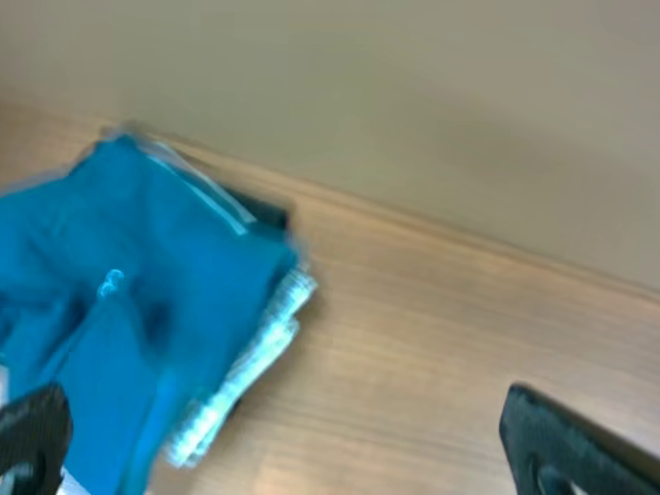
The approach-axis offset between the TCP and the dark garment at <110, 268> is 9in.
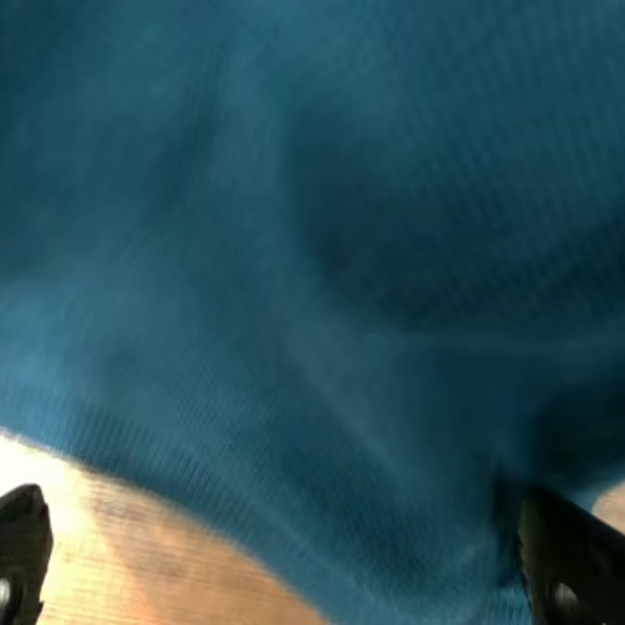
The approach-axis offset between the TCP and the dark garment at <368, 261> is 1in.
